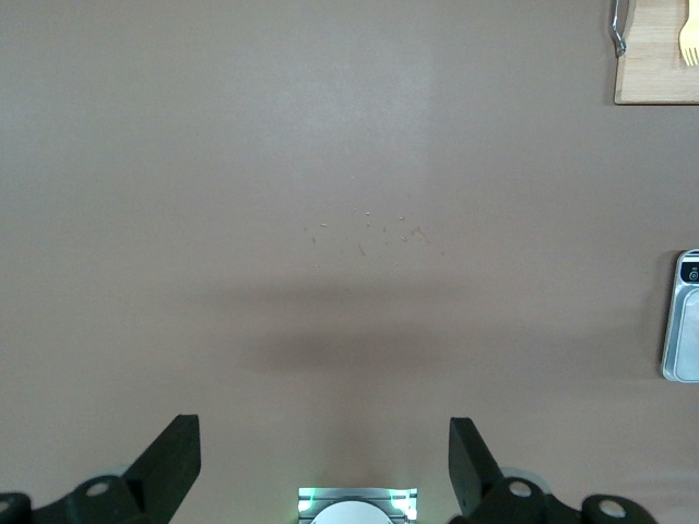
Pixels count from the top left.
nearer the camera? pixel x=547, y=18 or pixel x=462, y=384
I'd say pixel x=547, y=18.
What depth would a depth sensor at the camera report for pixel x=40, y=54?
55.0 centimeters or so.
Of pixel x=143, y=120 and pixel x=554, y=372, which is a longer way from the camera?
Pixel x=554, y=372 is further.
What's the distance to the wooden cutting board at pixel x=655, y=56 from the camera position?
About 55.0 centimeters.
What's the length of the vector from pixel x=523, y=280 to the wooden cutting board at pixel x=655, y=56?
About 33.7 centimeters, straight-line.
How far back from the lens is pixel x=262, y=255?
It's about 61.1 centimeters away.
